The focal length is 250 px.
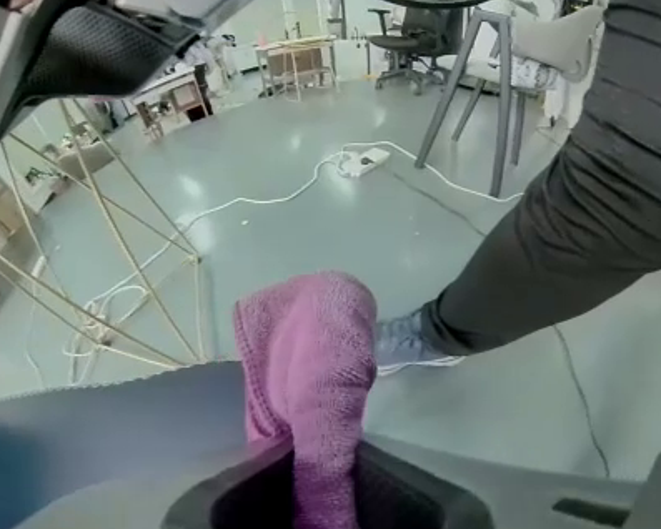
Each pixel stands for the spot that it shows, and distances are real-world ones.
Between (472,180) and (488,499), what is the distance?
1.084m

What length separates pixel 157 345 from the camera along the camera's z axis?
59.1 cm

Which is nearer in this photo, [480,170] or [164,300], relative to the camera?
[164,300]

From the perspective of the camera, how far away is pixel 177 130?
1.934m

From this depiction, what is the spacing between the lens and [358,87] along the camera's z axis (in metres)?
2.115

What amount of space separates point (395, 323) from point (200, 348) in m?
0.487

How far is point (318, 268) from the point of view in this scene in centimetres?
72.3

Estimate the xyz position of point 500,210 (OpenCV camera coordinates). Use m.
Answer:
(0.624, -0.219, 0.855)

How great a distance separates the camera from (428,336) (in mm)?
448

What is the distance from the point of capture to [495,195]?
0.893 metres

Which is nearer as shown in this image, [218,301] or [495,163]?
[218,301]

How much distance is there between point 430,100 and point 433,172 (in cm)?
119.2

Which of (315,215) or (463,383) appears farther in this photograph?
(315,215)

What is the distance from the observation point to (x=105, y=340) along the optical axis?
23.63 inches

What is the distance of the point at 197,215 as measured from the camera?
970mm

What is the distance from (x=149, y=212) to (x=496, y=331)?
1.377 metres

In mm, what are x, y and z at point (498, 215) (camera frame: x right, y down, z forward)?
(604, -196, 838)

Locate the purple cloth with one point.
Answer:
(312, 388)
